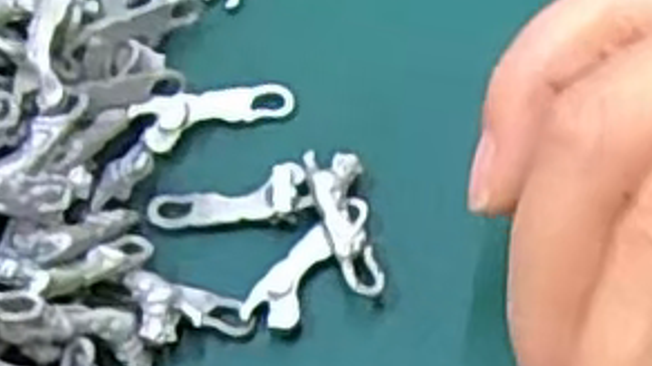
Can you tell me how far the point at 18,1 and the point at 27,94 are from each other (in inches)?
0.69

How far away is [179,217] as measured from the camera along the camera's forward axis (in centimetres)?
23.3

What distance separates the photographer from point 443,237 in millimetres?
232

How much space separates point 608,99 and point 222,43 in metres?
0.094

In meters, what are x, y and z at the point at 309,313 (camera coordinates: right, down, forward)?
(-0.003, 0.022, 0.223)

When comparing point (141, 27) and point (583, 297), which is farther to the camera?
point (141, 27)

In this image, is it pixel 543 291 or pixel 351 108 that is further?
pixel 351 108

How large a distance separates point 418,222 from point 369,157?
0.015 metres

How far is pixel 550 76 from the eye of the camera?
0.644ft

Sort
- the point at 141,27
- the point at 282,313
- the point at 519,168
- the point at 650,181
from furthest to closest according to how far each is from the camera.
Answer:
the point at 141,27
the point at 282,313
the point at 519,168
the point at 650,181

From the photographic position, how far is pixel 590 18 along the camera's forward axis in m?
0.199

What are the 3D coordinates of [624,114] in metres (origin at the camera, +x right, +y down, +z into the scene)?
(0.038, -0.009, 0.175)

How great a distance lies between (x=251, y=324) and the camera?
0.730 ft

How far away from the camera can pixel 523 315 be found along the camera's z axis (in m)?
0.183

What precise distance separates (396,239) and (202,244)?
3.3 cm

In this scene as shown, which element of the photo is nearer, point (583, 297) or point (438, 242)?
point (583, 297)

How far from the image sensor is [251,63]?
0.248 meters

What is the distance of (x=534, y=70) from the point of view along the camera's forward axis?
7.82 inches

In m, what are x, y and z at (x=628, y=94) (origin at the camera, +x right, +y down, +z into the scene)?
(0.039, -0.011, 0.176)

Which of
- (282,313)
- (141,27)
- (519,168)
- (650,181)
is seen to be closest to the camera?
(650,181)

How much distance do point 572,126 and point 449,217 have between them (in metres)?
0.060

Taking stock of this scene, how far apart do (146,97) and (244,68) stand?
19 mm

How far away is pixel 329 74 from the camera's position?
250 mm
